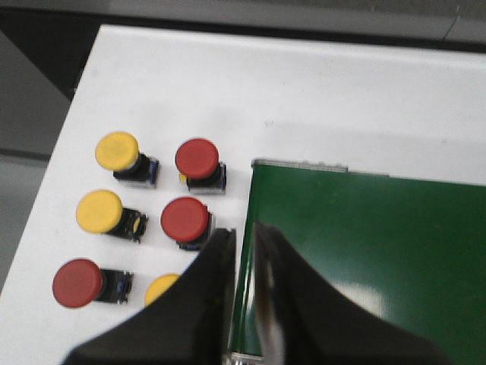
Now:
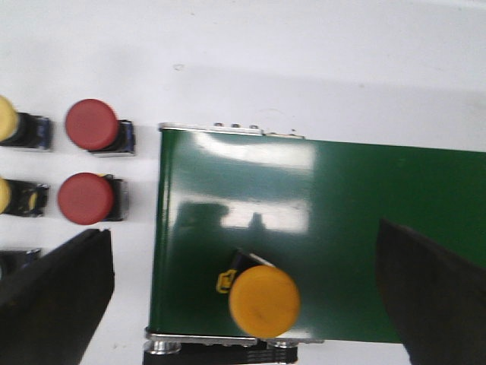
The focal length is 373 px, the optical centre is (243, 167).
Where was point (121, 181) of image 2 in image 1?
[210, 214]
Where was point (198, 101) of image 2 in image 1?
[283, 151]
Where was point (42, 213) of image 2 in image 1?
[139, 240]
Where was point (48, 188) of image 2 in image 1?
[147, 219]
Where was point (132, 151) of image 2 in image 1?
[223, 190]
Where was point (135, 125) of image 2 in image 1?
[227, 168]
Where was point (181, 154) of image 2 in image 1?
[269, 186]
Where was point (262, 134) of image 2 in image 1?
[347, 171]
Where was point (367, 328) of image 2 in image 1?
out of view
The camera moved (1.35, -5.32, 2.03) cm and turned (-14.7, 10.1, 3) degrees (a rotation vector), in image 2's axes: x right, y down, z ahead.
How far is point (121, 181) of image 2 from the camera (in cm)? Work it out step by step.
In image 1: (210, 214)
Lens distortion: small
Without the rotation = (210, 214) rotated by (14.7, -10.1, -3) degrees = (142, 121)
Shift in y = 121 - 181 = -60 px
Pixels from centre = 121 - 167 = -46 px
Depth = (focal length * move down - pixels from centre * move ahead) / shift = (373 * (-5.32) - (-46) * 2.03) / (-60) = (-1984.36 - (-93.38)) / (-60) = -1890.98 / (-60) = 31.5 cm
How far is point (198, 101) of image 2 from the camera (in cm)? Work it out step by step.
In image 1: (283, 151)
Lens distortion: small
Without the rotation = (283, 151) rotated by (14.7, -10.1, -3) degrees = (213, 51)
Shift in y = 51 - 101 = -50 px
Pixels from centre = 51 - 167 = -116 px
Depth = (focal length * move down - pixels from centre * move ahead) / shift = (373 * (-5.32) - (-116) * 2.03) / (-50) = (-1984.36 - (-235.48)) / (-50) = -1748.88 / (-50) = 35.0 cm
